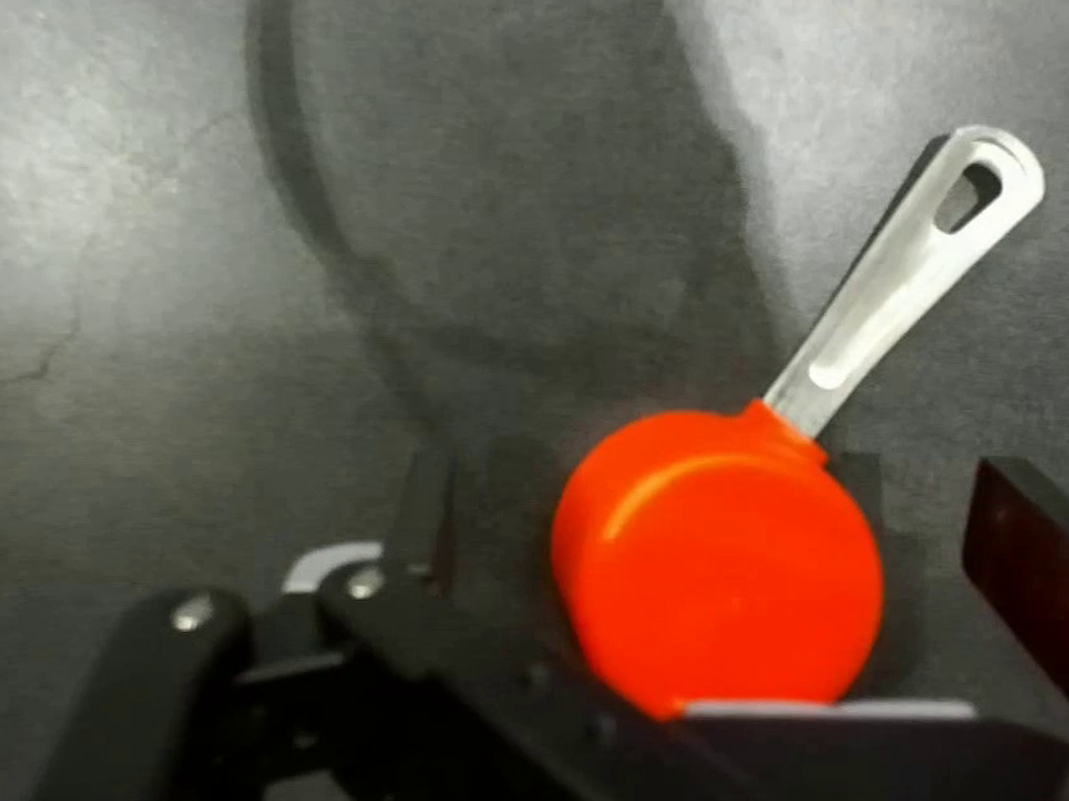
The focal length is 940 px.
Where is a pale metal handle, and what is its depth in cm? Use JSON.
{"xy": [894, 276], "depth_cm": 18.1}
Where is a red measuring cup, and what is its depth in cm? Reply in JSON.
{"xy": [720, 564], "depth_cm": 14.9}
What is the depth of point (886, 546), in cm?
18.9
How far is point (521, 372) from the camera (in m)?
0.182
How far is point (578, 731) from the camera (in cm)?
8.3
